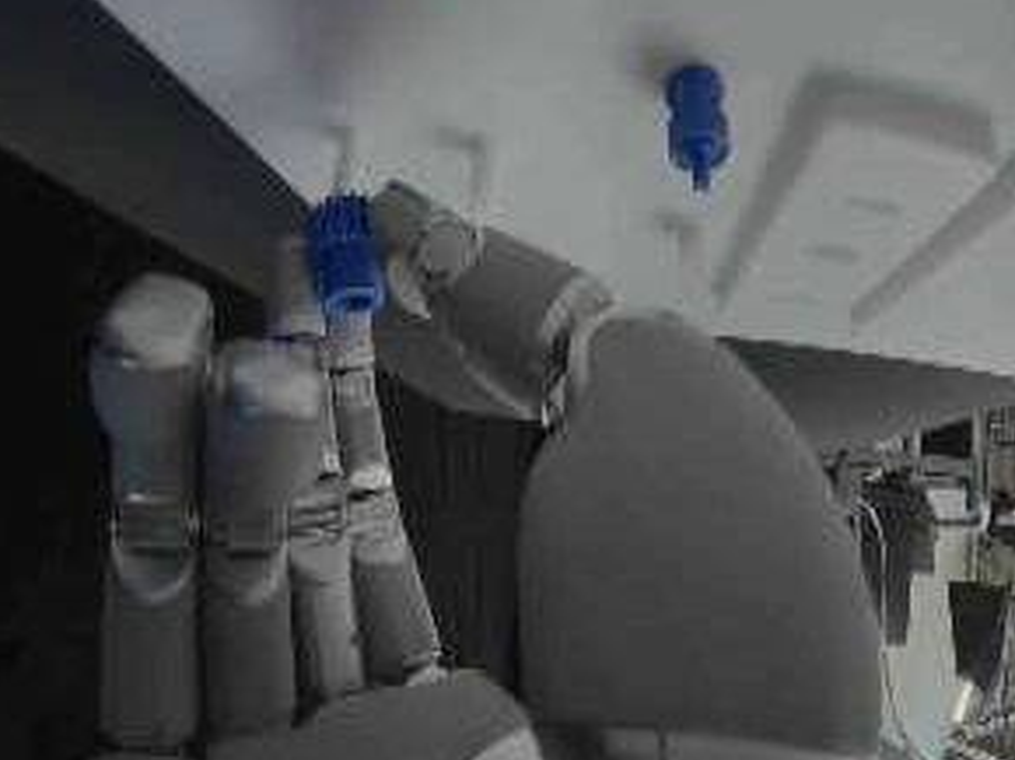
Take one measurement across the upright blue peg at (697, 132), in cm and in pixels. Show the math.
True size ≈ 2.3 cm
Edges: (692, 64), (703, 189)
Size in pixels = √((703 − 692)² + (189 − 64)²) = 125 px
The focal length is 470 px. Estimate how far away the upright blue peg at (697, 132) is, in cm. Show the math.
Depth = focal length × true size ÷ size in pixels = 470 × 2.3 ÷ 125 = 8.6 cm
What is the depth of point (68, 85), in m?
0.113
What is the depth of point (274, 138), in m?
0.136
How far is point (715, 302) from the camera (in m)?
0.191
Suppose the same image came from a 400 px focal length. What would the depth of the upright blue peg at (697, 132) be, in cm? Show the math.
Depth = focal length × true size ÷ size in pixels = 400 × 2.3 ÷ 125 = 7.4 cm
